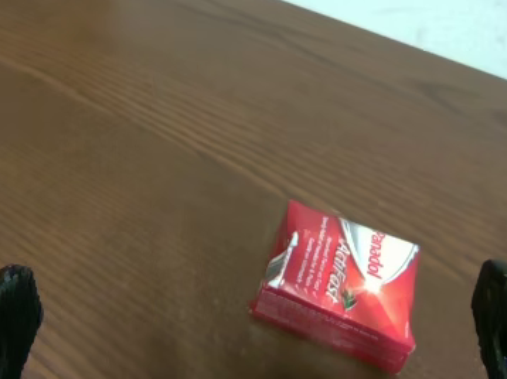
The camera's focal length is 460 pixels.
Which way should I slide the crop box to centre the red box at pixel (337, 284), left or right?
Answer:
Right
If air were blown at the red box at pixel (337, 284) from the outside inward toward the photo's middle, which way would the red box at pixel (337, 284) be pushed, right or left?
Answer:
Left
